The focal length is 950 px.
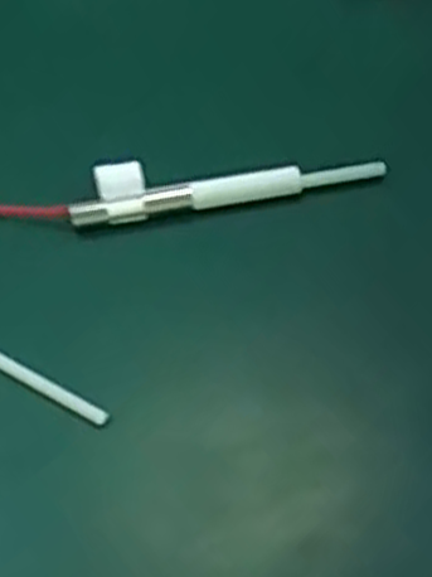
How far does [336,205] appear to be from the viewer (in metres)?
0.195

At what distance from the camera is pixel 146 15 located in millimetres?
270

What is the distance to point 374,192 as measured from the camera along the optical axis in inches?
7.67

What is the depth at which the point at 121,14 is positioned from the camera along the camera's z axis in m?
0.270

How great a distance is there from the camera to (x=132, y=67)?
0.920 feet

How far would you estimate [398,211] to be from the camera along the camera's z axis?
0.645ft

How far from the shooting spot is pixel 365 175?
0.191 metres

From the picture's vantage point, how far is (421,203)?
0.196 m
